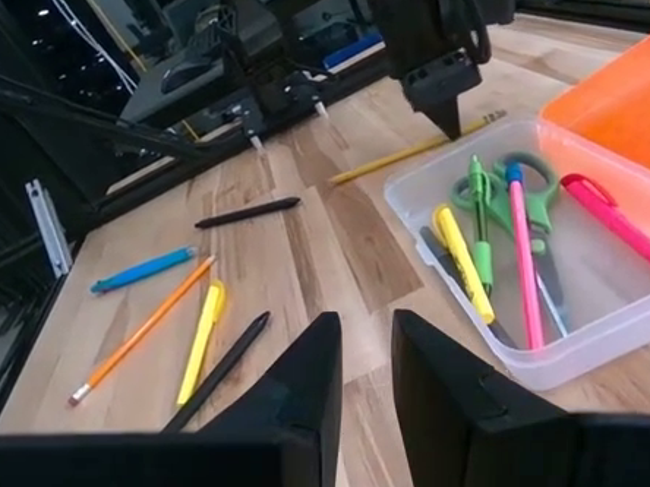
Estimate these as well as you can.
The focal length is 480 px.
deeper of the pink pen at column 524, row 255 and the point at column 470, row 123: The point at column 470, row 123
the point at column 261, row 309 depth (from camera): 39.3cm
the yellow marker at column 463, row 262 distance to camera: 30.9cm
